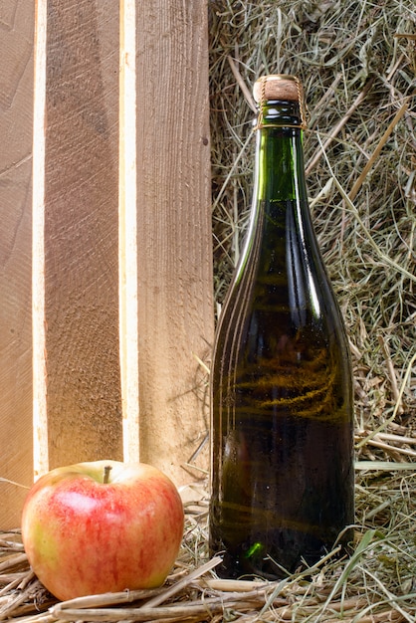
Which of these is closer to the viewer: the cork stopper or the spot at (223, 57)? cork stopper
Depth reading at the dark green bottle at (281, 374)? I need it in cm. 69.8
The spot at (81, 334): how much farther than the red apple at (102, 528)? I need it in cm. 16.7
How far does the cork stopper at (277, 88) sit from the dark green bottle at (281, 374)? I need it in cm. 17.6
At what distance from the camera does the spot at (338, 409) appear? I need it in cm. 70.9
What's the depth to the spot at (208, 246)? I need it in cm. 87.7
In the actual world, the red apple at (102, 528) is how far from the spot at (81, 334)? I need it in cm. 20.1
